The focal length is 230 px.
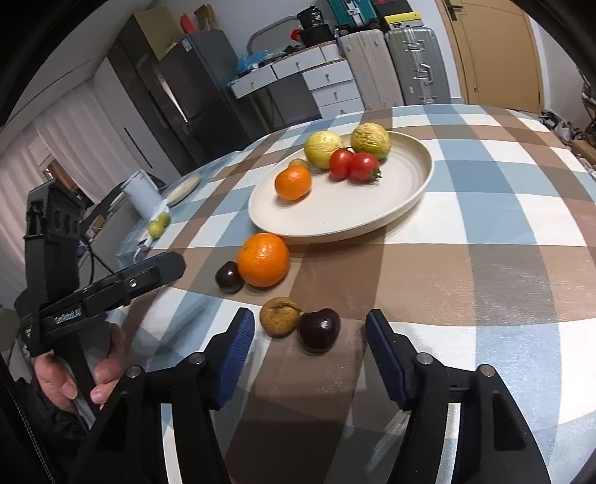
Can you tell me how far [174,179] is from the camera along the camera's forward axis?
279.8 cm

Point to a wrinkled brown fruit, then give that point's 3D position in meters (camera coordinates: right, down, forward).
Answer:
(280, 317), at (-0.011, 0.045, 0.133)

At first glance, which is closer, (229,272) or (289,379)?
(289,379)

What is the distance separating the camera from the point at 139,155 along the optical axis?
100.07 inches

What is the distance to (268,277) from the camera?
0.545 ft

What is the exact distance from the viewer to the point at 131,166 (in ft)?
8.38

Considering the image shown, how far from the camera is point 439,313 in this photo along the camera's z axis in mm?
111

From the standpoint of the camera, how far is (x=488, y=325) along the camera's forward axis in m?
0.09

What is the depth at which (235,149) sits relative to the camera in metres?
2.08

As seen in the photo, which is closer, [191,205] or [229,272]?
[229,272]

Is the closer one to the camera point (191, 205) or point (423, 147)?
point (423, 147)

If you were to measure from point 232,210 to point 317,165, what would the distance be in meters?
0.14

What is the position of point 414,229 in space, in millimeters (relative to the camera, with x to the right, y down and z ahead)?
(91, -11, 163)

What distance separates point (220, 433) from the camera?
0.11m

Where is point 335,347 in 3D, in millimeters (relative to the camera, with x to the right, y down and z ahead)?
(22, 63, 126)

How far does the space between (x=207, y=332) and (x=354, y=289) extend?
0.13 meters

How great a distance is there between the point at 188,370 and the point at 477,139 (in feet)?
1.22

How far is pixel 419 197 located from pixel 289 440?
0.19m
